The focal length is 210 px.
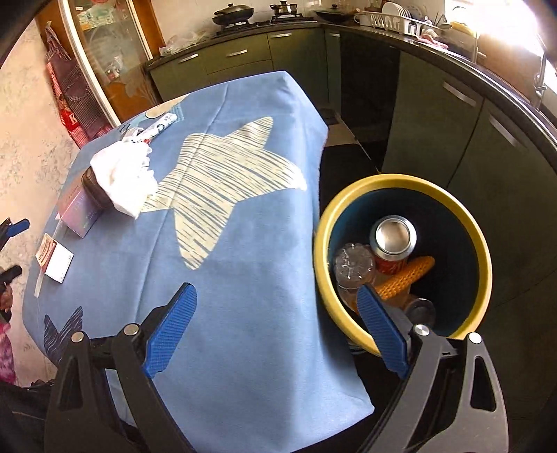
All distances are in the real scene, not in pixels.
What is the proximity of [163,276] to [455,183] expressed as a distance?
2.408 feet

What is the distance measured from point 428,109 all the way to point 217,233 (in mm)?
736

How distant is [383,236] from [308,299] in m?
0.155

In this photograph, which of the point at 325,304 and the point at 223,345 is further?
the point at 325,304

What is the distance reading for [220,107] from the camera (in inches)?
13.09

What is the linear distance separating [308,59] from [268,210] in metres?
1.541

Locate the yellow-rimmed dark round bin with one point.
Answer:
(480,244)

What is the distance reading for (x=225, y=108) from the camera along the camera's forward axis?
1.074 feet

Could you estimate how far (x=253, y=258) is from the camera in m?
0.169

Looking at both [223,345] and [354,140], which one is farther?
[354,140]

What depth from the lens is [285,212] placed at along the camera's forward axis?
0.189 metres

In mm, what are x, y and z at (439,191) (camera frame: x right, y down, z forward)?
(221, -52, 227)

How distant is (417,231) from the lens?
28.1 cm

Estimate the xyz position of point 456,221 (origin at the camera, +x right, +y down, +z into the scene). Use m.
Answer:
(0.245, -0.011, 0.216)

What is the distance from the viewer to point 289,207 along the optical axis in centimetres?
19.2

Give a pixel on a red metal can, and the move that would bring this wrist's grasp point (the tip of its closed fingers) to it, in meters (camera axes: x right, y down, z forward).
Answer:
(393, 244), offset (0.146, -0.018, 0.112)

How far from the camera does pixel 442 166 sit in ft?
1.689

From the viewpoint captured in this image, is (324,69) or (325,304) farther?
(324,69)

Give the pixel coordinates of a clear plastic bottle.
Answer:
[353, 268]

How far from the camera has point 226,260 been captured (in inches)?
6.77
